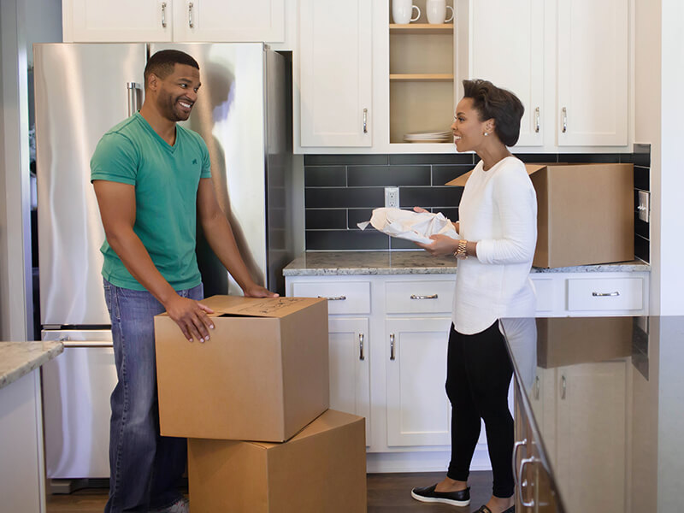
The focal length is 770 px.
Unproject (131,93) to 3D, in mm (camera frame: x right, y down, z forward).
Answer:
(-751, -580, 2750)

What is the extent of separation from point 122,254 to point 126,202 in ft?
0.48

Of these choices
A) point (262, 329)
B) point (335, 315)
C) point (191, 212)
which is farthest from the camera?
point (335, 315)

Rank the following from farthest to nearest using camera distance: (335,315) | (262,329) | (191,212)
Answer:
(335,315)
(191,212)
(262,329)

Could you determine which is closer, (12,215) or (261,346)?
(261,346)

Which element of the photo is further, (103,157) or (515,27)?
(515,27)

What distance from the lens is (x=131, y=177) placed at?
2.20 meters

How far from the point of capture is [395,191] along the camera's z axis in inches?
138

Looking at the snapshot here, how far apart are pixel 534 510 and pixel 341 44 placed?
2286 millimetres

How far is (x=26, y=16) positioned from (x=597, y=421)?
2.94 m

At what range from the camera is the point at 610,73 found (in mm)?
3141

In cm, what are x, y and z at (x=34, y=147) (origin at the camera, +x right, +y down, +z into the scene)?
(-125, -44, 313)

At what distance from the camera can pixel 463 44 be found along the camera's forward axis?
3.20 meters

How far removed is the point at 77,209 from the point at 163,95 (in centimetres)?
74

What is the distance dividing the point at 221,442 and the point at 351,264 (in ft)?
3.51

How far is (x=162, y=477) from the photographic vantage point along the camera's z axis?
2557mm

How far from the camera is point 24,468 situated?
1.45 metres

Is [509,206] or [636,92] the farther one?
[636,92]

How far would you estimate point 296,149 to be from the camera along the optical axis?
3186 millimetres

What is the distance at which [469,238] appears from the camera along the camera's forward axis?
2.38 m

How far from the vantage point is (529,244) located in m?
2.27

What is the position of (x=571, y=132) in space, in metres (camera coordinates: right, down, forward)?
(0.94, -0.51, 3.17)

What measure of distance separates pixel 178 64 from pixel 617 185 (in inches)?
68.0
